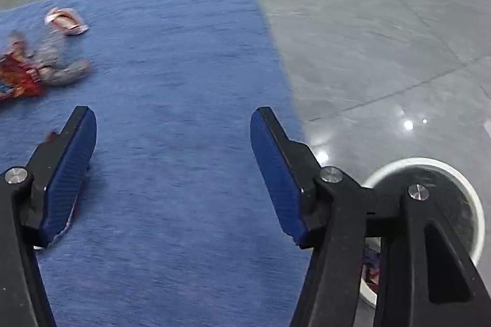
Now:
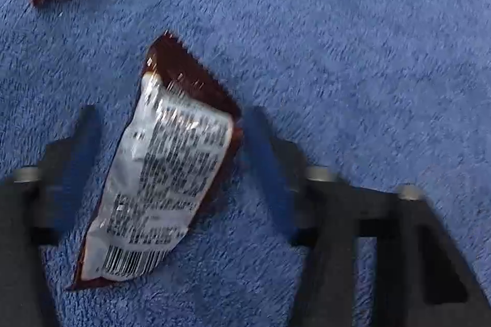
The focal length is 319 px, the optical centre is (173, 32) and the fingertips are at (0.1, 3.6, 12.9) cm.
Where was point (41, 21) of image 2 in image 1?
out of view
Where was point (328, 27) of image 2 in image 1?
[147, 123]
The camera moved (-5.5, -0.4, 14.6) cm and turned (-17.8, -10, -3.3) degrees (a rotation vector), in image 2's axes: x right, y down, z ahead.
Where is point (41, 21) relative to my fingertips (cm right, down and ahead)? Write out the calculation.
In image 1: out of view, so can't triangulate
Depth ≈ 22.0 cm
Right of the camera ≈ -9.7 cm
Down from the camera ≈ -0.8 cm
Offset = (right, down, depth) − fingertips = (-9.7, -0.8, 22.0) − (0.1, 3.6, 12.9) = (-9.8, -4.4, 9.1) cm
Is that point where the fingertips would close? no
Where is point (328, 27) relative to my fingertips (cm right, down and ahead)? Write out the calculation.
In image 1: (147, 123)
Lens distortion: too large to triangulate
Depth ≈ 15.0 cm
Right of the camera ≈ 8.0 cm
Down from the camera ≈ -0.3 cm
Offset = (right, down, depth) − fingertips = (8.0, -0.3, 15.0) − (0.1, 3.6, 12.9) = (7.9, -3.9, 2.1) cm
Is that point where the fingertips would close? no
